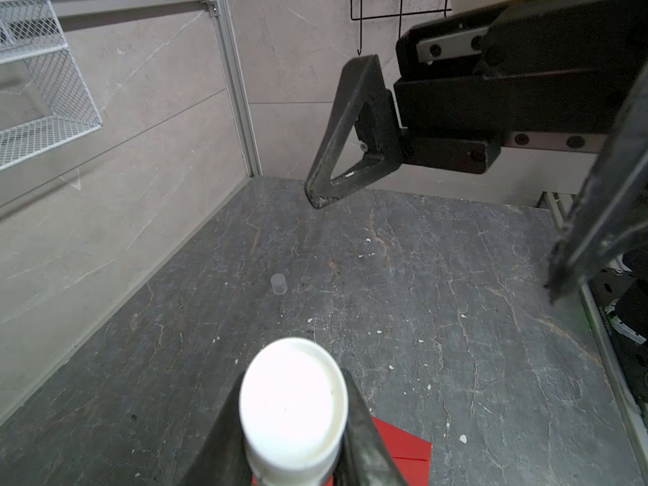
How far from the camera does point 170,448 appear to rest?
330 millimetres

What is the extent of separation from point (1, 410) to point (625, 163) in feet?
2.14

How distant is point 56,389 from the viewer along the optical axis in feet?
1.25

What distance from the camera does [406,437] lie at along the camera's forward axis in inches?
13.21

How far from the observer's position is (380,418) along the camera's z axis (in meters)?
0.35

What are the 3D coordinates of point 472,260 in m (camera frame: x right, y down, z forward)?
(0.255, 0.027, 0.524)

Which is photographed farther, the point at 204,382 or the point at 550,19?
the point at 204,382

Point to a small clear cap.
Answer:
(279, 284)

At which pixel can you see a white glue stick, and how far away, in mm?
(294,397), 59 mm

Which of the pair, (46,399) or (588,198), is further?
(46,399)

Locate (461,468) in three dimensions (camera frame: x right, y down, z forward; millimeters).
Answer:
(139, 216, 318)

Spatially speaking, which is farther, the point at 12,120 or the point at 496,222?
the point at 496,222

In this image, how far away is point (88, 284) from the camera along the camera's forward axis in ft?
1.49

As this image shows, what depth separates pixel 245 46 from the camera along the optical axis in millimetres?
659

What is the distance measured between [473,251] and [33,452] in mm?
703

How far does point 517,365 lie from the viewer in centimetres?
39.2

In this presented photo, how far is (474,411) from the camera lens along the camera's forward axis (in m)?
0.35

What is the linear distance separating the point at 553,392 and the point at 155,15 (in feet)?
2.70

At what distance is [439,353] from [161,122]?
2.057 feet
